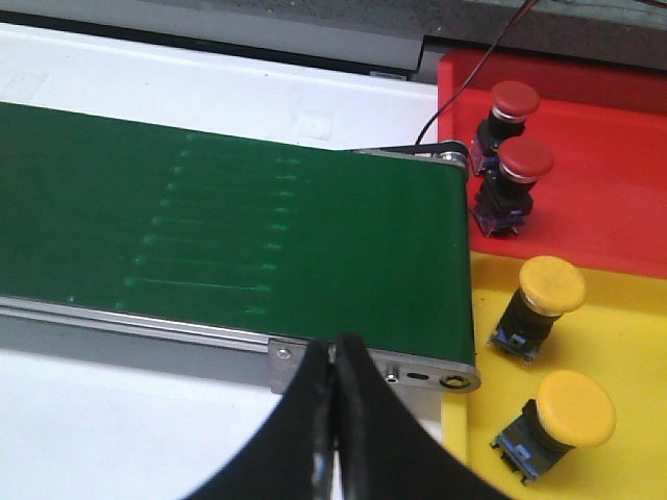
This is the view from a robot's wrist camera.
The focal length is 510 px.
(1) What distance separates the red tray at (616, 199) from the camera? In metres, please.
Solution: Around 0.442 metres
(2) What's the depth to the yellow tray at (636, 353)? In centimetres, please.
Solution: Around 35.1 centimetres
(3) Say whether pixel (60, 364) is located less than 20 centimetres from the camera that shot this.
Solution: No
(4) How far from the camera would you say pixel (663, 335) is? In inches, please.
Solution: Around 14.2 inches
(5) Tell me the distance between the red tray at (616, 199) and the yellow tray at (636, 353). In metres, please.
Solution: Around 0.148 metres
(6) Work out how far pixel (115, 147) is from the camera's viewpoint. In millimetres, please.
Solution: Around 349 millimetres
